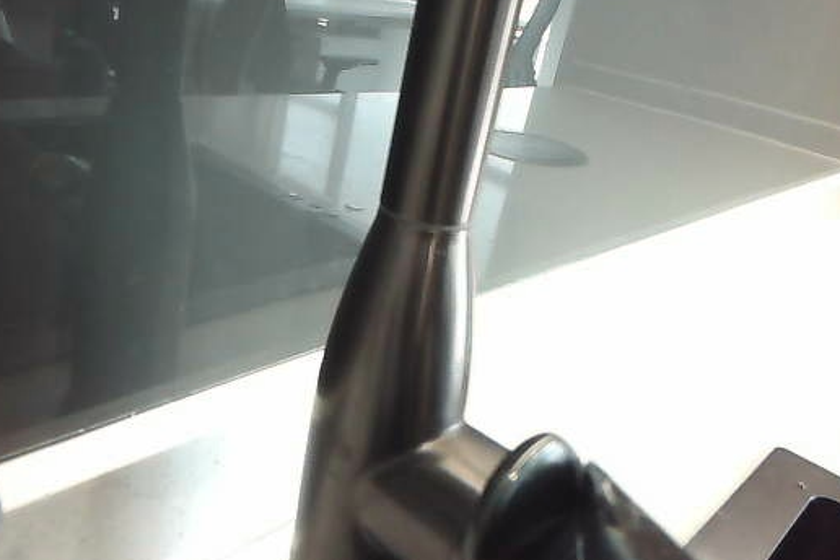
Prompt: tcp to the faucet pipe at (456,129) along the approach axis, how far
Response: 0.091m

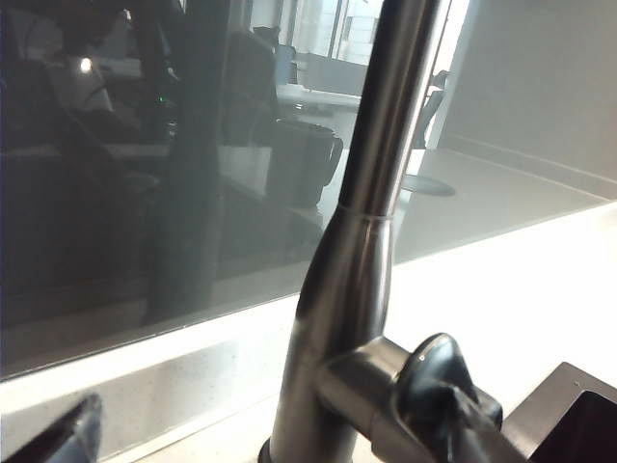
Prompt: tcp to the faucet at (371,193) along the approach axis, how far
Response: 0.090m

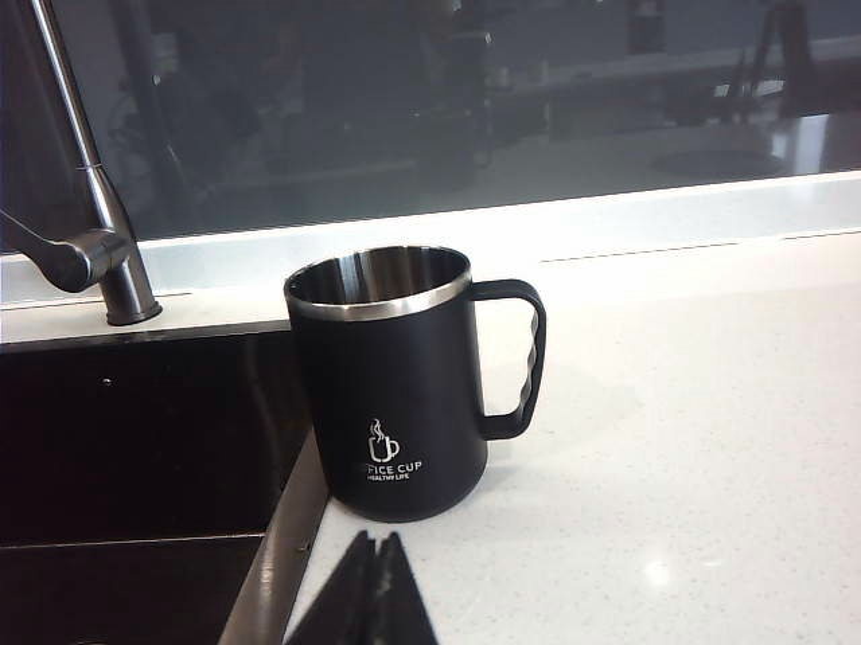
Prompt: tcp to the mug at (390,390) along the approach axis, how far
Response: 0.134m

